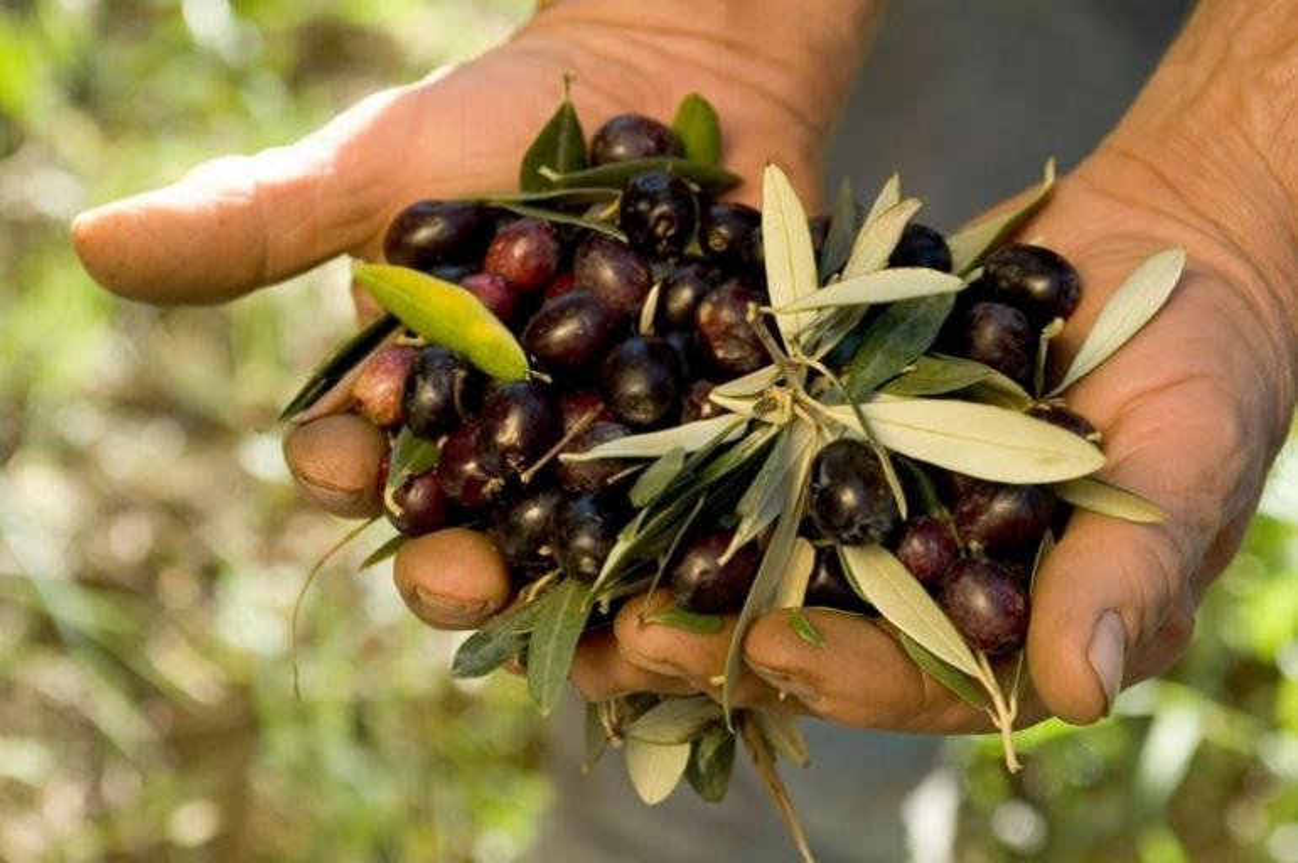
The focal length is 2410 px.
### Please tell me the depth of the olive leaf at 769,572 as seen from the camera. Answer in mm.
About 403 mm

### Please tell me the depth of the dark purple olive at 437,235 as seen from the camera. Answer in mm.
About 468 mm

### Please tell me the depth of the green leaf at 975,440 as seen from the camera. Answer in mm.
About 403 mm

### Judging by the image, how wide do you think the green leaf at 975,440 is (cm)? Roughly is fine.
About 1 cm

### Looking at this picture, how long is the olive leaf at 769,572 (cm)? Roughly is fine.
About 5 cm

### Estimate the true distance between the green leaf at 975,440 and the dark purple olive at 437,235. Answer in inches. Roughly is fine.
About 5 in

